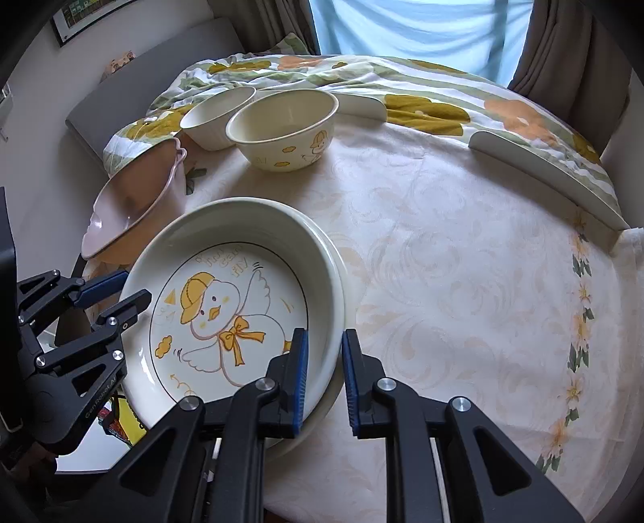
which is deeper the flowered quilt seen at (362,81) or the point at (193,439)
the flowered quilt seen at (362,81)
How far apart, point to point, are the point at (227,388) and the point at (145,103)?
1225 mm
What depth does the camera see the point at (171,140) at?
217 mm
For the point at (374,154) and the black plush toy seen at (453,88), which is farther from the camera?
I can't find the black plush toy in this picture.
